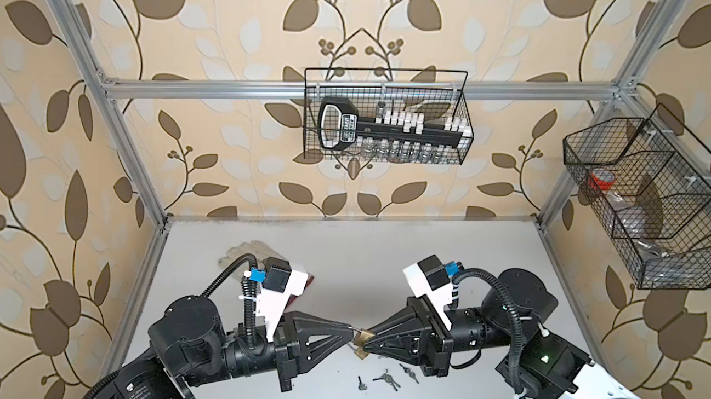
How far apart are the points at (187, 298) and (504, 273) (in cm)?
36.6
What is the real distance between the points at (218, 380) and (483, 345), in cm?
33.7
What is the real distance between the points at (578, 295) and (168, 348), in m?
1.112
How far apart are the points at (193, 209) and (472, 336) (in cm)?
98.2
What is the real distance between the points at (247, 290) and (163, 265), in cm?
78.3
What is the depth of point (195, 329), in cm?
40.6
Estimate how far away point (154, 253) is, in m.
1.213
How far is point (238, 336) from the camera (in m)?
0.479
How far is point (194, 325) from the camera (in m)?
0.410
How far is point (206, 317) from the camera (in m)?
0.416
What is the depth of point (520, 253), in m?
1.176
